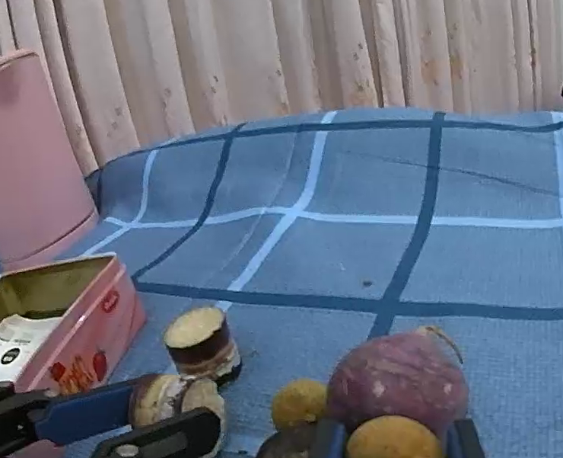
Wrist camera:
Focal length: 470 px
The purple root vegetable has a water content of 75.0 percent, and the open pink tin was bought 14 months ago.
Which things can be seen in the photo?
Purple root vegetable, yellowish-brown round items, cut cylindrical pieces, pink tin, pink cylinder, curtain, gripper parts
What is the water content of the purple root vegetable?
75.0 percent
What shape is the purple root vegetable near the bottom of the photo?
It is roundish and bulbous, with a thin tapering root at one end.
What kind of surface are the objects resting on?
A blue checked cloth
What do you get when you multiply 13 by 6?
Multiplying 13 by 6 gives 78.
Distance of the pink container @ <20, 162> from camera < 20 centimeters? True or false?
False.
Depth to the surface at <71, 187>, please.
49.3 centimeters.
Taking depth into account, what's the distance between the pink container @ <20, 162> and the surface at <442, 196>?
41.6 centimeters.
